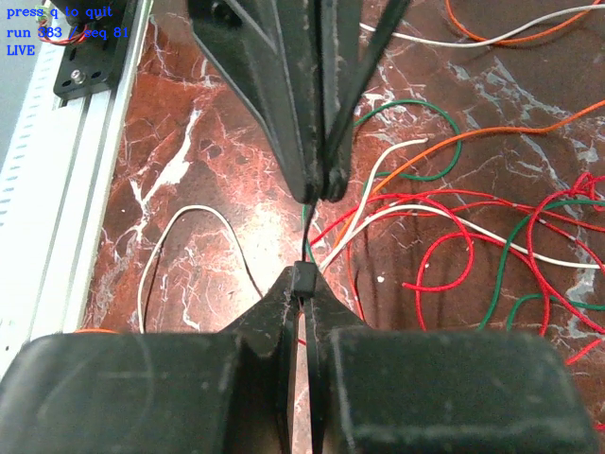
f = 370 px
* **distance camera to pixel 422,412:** 1 inch.
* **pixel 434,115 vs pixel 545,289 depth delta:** 2 inches.
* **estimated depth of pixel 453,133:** 8 inches.
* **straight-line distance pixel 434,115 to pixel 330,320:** 7 inches.
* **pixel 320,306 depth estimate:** 4 inches.
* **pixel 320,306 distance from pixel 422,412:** 3 inches.
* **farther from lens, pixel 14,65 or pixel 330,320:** Pixel 14,65.
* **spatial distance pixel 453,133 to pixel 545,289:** 4 inches.
